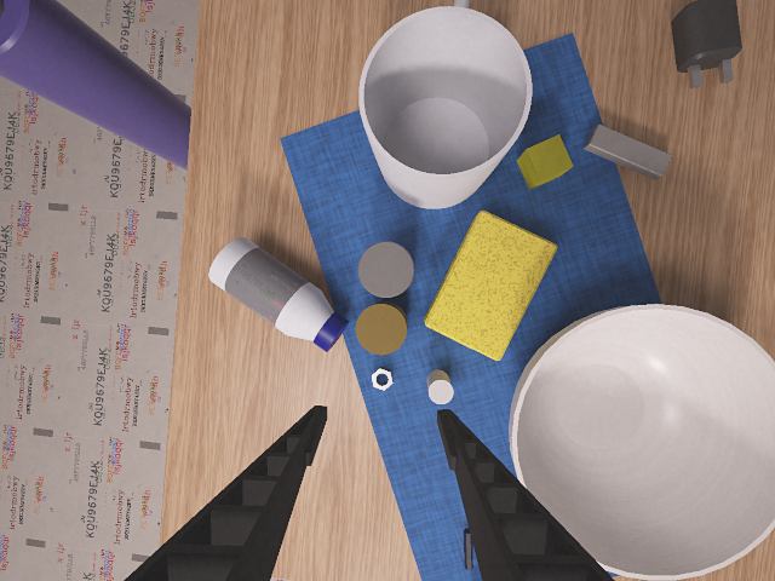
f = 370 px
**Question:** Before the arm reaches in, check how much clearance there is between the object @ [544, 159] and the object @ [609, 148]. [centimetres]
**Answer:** 2.5

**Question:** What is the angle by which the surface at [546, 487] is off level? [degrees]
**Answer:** 60

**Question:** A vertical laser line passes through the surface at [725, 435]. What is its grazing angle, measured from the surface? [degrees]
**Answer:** 29

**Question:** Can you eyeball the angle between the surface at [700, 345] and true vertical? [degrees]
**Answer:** 27

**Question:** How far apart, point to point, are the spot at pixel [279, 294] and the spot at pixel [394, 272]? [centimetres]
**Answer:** 8.9

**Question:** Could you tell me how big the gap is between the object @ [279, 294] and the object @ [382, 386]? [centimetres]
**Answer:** 4.0

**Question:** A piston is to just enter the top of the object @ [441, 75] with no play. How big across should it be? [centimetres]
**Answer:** 9.2

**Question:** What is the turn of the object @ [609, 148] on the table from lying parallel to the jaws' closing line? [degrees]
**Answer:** 23

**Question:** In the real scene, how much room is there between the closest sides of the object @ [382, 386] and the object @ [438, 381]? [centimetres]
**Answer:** 2.8

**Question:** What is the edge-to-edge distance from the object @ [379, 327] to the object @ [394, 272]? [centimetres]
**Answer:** 0.6

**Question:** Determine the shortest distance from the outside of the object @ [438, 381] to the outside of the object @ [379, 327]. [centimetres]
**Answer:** 3.6

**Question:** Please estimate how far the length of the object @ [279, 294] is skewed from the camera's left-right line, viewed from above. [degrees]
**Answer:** 35

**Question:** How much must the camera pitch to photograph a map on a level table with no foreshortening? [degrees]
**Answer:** 4

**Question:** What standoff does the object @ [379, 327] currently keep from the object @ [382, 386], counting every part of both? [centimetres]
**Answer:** 1.7

